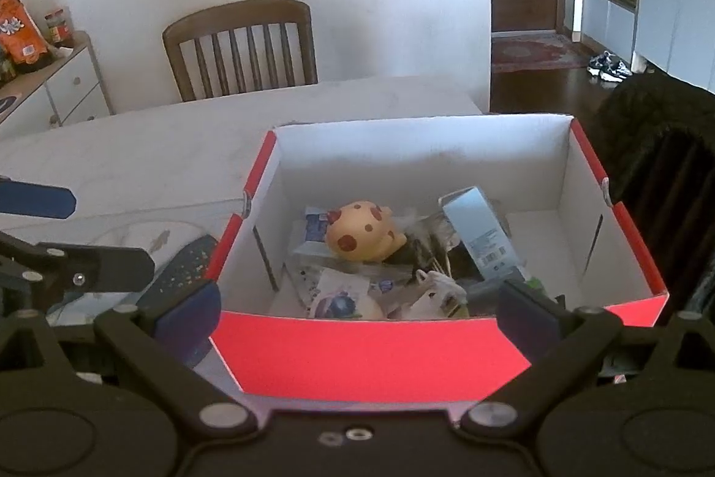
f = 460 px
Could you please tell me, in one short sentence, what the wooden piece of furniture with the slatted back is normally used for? It is a chair, normally used for sitting on.
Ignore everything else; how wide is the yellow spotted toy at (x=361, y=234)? 5.3 centimeters
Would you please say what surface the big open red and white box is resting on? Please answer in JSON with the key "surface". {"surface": "table"}
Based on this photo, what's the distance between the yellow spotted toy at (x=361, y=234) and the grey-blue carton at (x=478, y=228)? 8.9 centimeters
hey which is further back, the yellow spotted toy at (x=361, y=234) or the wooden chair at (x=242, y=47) The wooden chair
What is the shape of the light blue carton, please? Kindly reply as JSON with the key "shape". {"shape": "rectangular box"}
